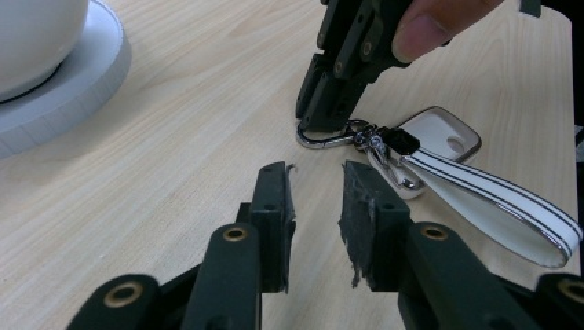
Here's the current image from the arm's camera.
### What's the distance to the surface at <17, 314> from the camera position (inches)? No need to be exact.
about 4 inches

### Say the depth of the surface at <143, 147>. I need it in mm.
about 160 millimetres

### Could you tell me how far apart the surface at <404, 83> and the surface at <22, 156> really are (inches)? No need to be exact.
about 9 inches

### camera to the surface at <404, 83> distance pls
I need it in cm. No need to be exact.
about 22 centimetres

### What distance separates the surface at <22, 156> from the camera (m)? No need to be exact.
about 0.15 metres

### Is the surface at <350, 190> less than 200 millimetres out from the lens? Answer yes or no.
yes

